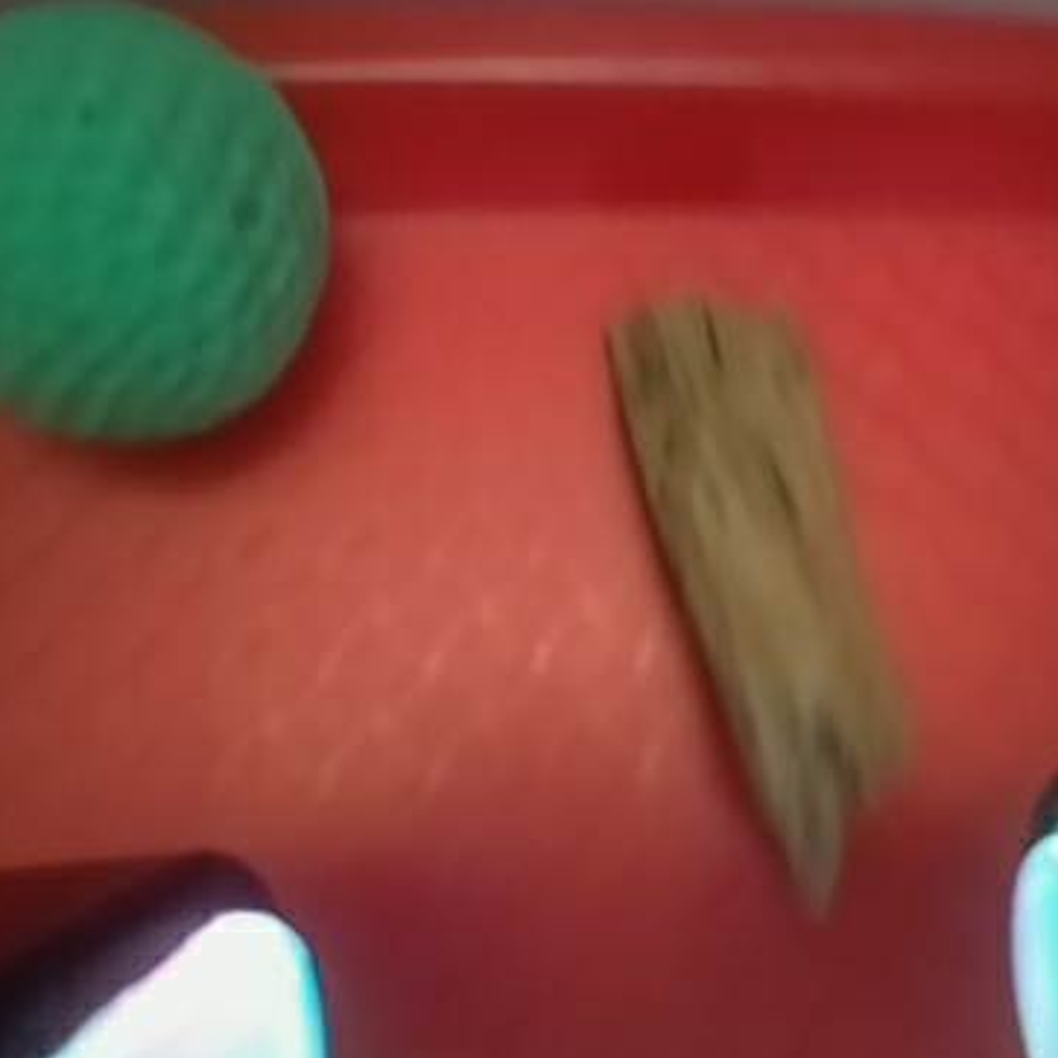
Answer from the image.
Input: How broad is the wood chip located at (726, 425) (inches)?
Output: 0.8 inches.
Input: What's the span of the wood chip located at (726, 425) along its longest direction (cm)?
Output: 6.9 centimetres.
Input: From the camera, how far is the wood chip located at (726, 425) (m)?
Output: 0.117 metres.
